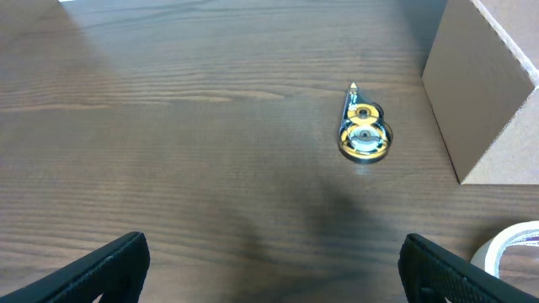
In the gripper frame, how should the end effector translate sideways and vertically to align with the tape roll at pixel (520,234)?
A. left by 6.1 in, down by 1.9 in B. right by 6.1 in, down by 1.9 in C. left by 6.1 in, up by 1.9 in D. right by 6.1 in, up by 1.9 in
B. right by 6.1 in, down by 1.9 in
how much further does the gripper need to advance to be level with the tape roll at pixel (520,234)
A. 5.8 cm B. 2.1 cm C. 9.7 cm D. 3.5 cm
A. 5.8 cm
